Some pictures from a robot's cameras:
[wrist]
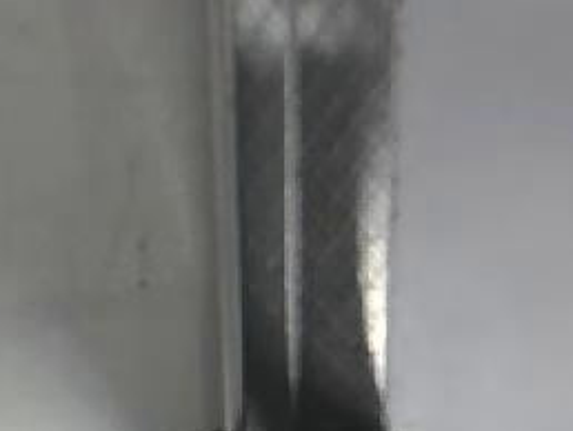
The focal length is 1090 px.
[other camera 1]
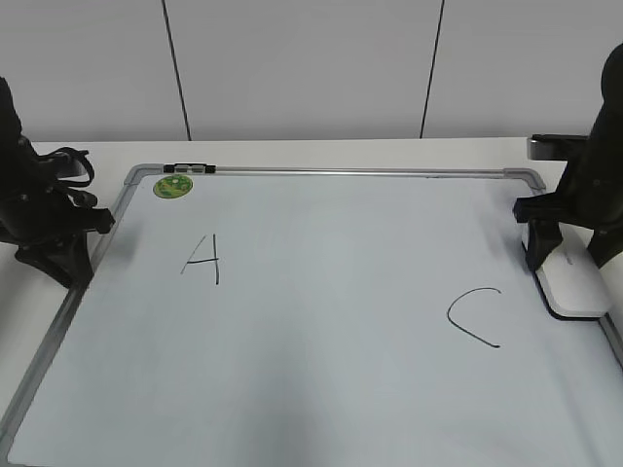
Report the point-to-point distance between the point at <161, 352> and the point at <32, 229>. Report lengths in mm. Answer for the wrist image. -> 21 mm
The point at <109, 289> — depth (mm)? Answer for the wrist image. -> 120 mm
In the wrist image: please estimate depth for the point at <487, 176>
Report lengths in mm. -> 122 mm
